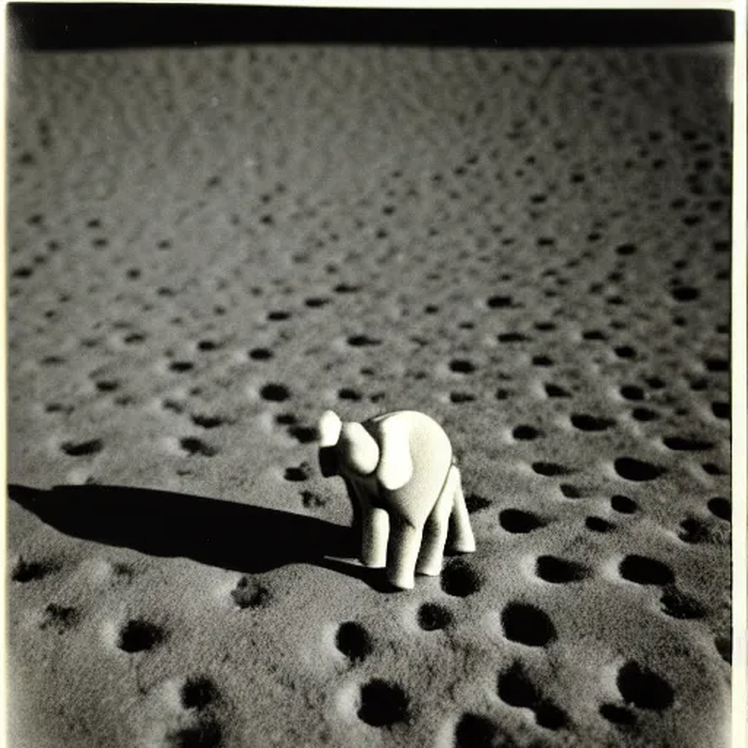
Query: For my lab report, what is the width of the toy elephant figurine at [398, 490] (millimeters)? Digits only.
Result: 43
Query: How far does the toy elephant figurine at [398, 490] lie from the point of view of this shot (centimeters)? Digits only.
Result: 44.7
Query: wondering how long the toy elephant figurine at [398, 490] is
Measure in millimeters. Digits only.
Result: 75
